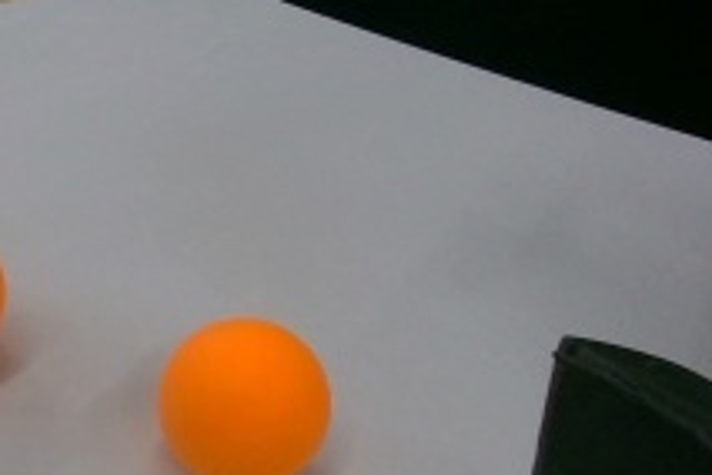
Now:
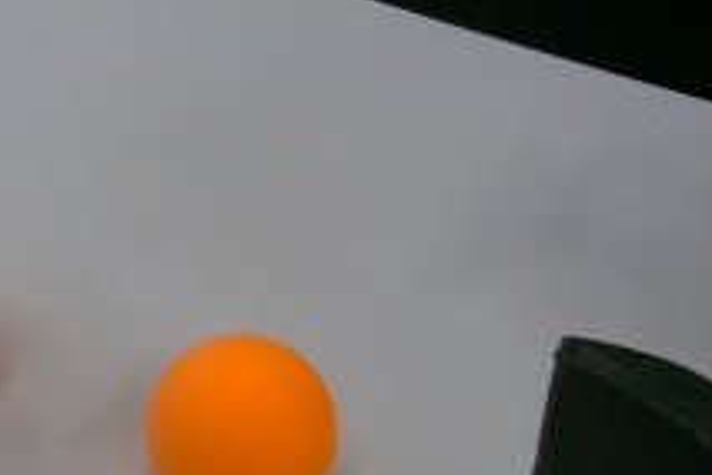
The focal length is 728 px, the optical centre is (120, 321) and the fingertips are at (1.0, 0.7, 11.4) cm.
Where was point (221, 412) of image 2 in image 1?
[228, 384]
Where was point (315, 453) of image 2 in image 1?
[312, 425]
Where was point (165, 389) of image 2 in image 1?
[176, 368]
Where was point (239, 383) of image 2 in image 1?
[243, 362]
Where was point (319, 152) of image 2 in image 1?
[319, 168]
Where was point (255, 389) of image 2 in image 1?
[258, 368]
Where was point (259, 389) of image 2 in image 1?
[261, 368]
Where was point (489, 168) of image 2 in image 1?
[477, 187]
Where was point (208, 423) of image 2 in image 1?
[217, 393]
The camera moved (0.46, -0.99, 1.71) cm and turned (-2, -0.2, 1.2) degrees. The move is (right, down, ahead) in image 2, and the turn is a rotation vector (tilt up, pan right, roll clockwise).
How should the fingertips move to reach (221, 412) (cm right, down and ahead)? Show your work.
Match in image 1: (228, 384)
Lens distortion: small
With the camera's turn undone = (228, 384) rotated by (2, 0.2, -1.2) degrees = (231, 356)
Parallax in y = 356 − 412 = -56 px
Pixels from centre = 356 − 321 = 35 px
Depth = (focal length × move down − pixels from centre × move ahead) / parallax = (728 × (-0.99) − 35 × 1.71) / (-56) = (-720.72 − 59.85) / (-56) = -780.57 / (-56) = 13.9 cm
Right of the camera = (x − centre x) × depth / focal length = (221 − 120) × 13.9 / 728 = 1.9 cm
Down from the camera = (y − centre y) × depth / focal length = (412 − 321) × 13.9 / 728 = 1.7 cm
From the fingertips = (right, down, depth) − fingertips = (1.9, 1.7, 13.9) − (1.0, 0.7, 11.4) = (0.9, 1.0, 2.5) cm
Between the fingers? no
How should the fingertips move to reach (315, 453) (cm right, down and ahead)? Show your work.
Match in image 1: (312, 425)
Lens distortion: small
With the camera's turn undone = (312, 425) rotated by (2, 0.2, -1.2) degrees = (316, 395)
Parallax in y = 395 − 453 = -58 px
Pixels from centre = 395 − 321 = 74 px
Depth = (focal length × move down − pixels from centre × move ahead) / parallax = (728 × (-0.99) − 74 × 1.71) / (-58) = (-720.72 − 126.54) / (-58) = -847.26 / (-58) = 14.6 cm
Right of the camera = (x − centre x) × depth / focal length = (315 − 120) × 14.6 / 728 = 3.9 cm
Down from the camera = (y − centre y) × depth / focal length = (453 − 321) × 14.6 / 728 = 2.6 cm
From the fingertips = (right, down, depth) − fingertips = (3.9, 2.6, 14.6) − (1.0, 0.7, 11.4) = (2.9, 1.9, 3.2) cm
Between the fingers? no
